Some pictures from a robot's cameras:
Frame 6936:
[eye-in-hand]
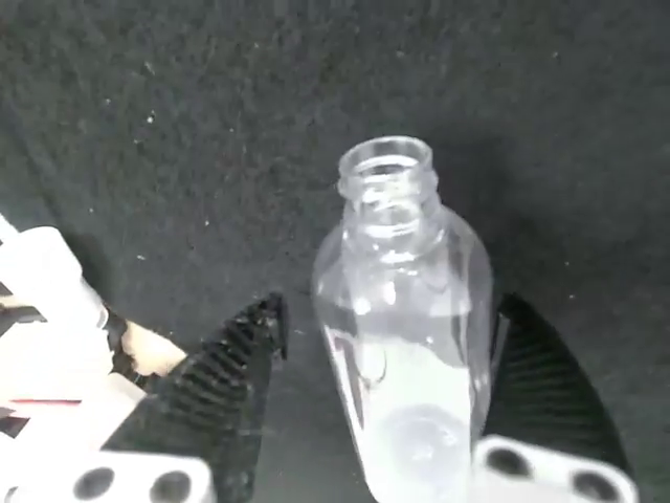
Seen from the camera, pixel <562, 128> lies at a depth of ten centimetres.
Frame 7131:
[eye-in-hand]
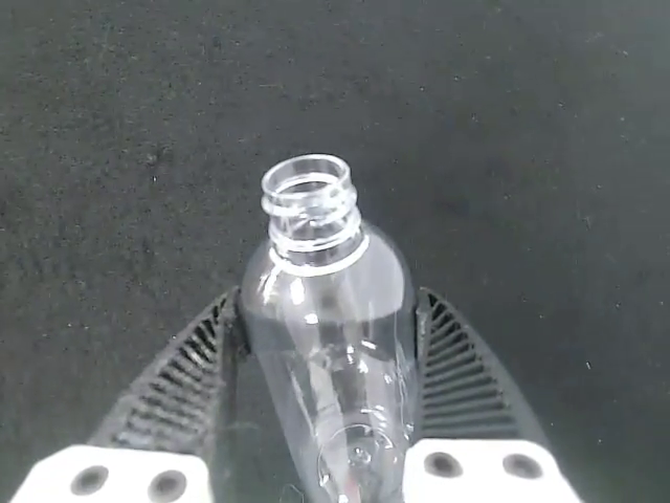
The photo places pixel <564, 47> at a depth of twenty-five centimetres.
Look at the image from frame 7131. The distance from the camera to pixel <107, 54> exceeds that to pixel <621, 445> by four centimetres.
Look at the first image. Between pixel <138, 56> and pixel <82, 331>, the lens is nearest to pixel <138, 56>.
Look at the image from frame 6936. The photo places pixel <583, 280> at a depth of twelve centimetres.
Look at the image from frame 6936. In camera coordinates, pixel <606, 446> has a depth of eight centimetres.
